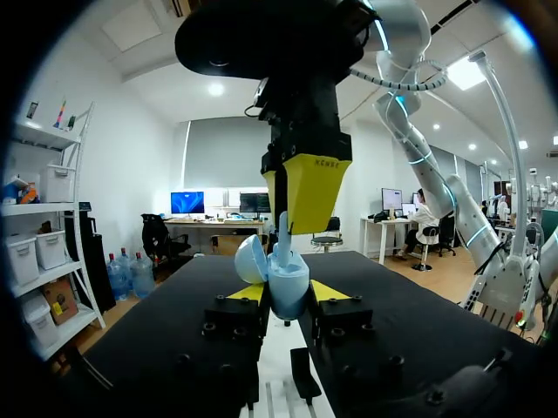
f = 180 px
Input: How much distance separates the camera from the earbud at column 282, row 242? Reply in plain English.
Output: The earbud at column 282, row 242 appears at a camera distance of 10 cm.
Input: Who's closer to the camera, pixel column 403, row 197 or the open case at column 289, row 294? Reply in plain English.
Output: Of pixel column 403, row 197 and the open case at column 289, row 294, the lower depth value goes to the open case at column 289, row 294.
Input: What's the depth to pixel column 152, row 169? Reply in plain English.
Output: In camera coordinates, pixel column 152, row 169 has a depth of 216 cm.
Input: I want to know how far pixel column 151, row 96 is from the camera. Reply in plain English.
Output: Looking through the camera, pixel column 151, row 96 is about 159 cm away.
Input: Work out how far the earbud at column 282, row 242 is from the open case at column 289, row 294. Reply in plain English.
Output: The distance of the earbud at column 282, row 242 from the open case at column 289, row 294 is about 3 cm.
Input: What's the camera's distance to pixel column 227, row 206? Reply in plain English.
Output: Measured from the camera, pixel column 227, row 206 is 281 cm away.
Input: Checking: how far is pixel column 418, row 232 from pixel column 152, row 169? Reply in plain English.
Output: In the real scene, pixel column 418, row 232 and pixel column 152, row 169 are separated by 401 cm, point to point.
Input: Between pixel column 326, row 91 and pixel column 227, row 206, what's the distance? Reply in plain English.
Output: The vector from pixel column 326, row 91 to pixel column 227, row 206 has a length of 290 cm.
